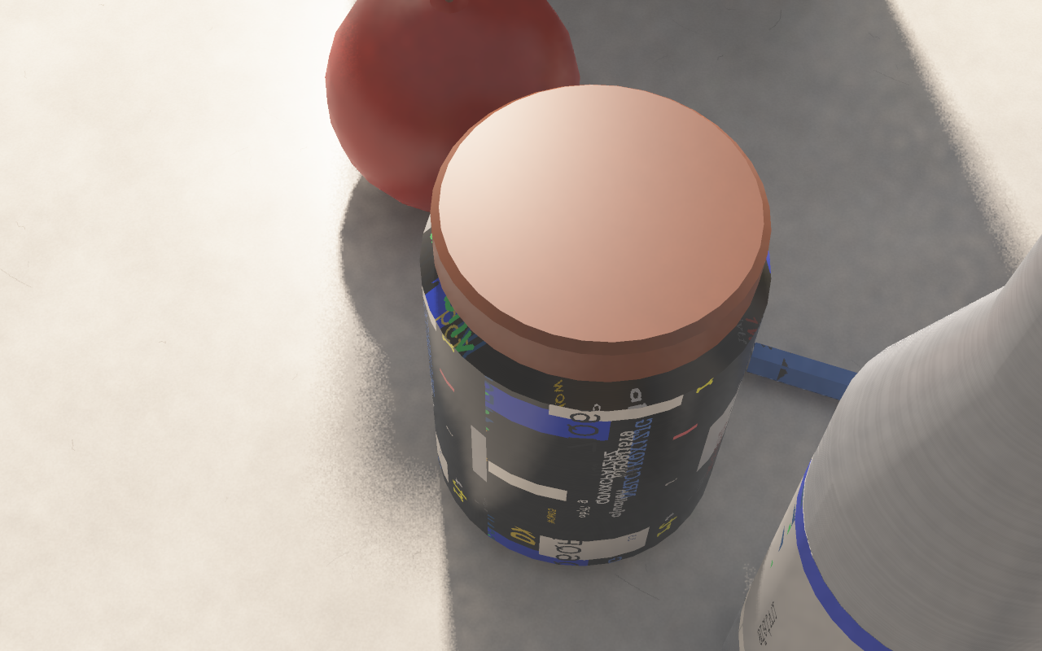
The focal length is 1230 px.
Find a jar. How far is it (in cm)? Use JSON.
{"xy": [589, 316], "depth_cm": 25.8}
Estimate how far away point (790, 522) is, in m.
0.248
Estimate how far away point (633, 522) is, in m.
0.325
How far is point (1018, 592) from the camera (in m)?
0.194
